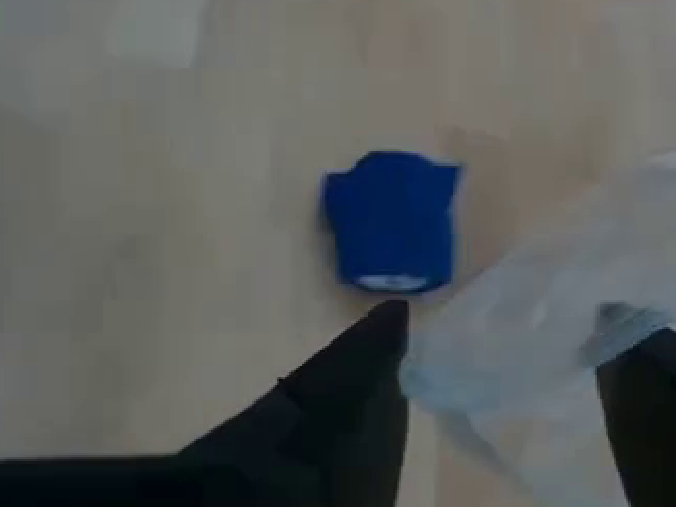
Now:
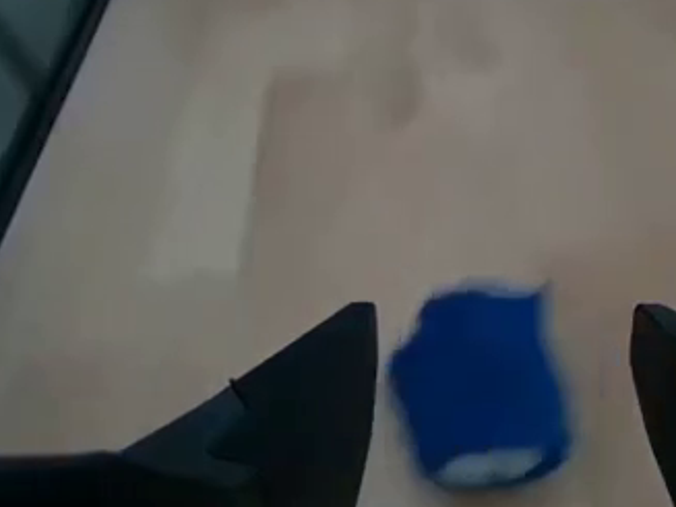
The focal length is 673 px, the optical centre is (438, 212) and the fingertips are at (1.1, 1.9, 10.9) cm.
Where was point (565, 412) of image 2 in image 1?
[454, 256]
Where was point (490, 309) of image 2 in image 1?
[419, 169]
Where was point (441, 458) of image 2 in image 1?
[357, 273]
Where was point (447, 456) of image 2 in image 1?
[363, 273]
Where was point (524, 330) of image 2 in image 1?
[441, 191]
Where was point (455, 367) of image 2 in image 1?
[387, 210]
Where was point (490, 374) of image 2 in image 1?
[412, 221]
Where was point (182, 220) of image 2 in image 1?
[133, 3]
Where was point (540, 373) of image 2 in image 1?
[447, 229]
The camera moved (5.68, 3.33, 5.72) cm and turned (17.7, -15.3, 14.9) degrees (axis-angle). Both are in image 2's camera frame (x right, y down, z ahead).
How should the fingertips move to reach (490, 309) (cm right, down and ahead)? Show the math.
Match in image 1: (419, 169)
Lens distortion: small
With the camera's turn undone = (419, 169) rotated by (-17.7, 15.3, -14.9) degrees = (621, 363)
Shift in x = 621 - 490 = 131 px
Pixels from centre = 621 - 438 = 183 px
Depth = (focal length * move right - pixels from centre * move ahead) / shift = (673 * 5.68 - 183 * 5.72) / 131 = (3822.64 - 1046.76) / 131 = 2775.88 / 131 = 21.2 cm
Right of the camera = (x - centre x) * depth / focal length = (490 - 438) * 21.2 / 673 = 1.6 cm
Down from the camera = (y - centre y) * depth / focal length = (309 - 212) * 21.2 / 673 = 3.1 cm
Offset = (right, down, depth) - fingertips = (1.6, 3.1, 21.2) - (1.1, 1.9, 10.9) = (0.5, 1.2, 10.3) cm
If I closed now, would that point be between the fingertips? no
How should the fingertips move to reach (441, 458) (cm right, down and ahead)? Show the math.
Match in image 1: (357, 273)
Lens distortion: small
With the camera's turn undone = (357, 273) rotated by (-17.7, 15.3, -14.9) degrees = (587, 493)
Shift in x = 587 - 441 = 146 px
Pixels from centre = 587 - 438 = 149 px
Depth = (focal length * move right - pixels from centre * move ahead) / shift = (673 * 5.68 - 149 * 5.72) / 146 = (3822.64 - 852.28) / 146 = 2970.36 / 146 = 20.3 cm
Right of the camera = (x - centre x) * depth / focal length = (441 - 438) * 20.3 / 673 = 0.1 cm
Down from the camera = (y - centre y) * depth / focal length = (458 - 212) * 20.3 / 673 = 7.4 cm
Offset = (right, down, depth) - fingertips = (0.1, 7.4, 20.3) - (1.1, 1.9, 10.9) = (-1.0, 5.5, 9.4) cm
If I closed now, would that point be between the fingertips? no
